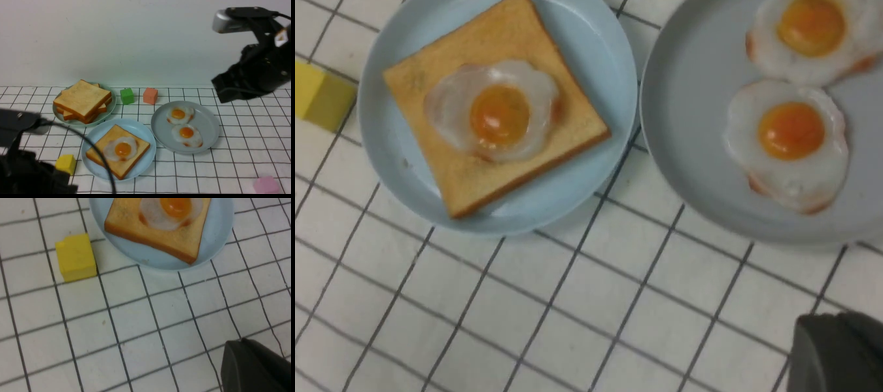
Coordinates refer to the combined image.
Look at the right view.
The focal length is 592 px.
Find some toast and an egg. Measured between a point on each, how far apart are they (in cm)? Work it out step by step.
Toast: pixel (474, 178), depth: about 37.9 cm
Egg: pixel (492, 110), depth: about 37.2 cm
Difference across the image: about 4.5 cm
Depth difference = 37.9 - 37.2 = 0.7 cm
Distance = sqrt(difference across the image^2 + depth difference^2) = sqrt(4.5^2 + 0.7^2) = 4.6 cm
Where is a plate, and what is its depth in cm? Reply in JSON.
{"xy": [395, 152], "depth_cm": 40.8}
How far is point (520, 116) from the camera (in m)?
0.37
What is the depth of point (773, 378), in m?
0.35
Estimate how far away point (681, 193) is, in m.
0.36
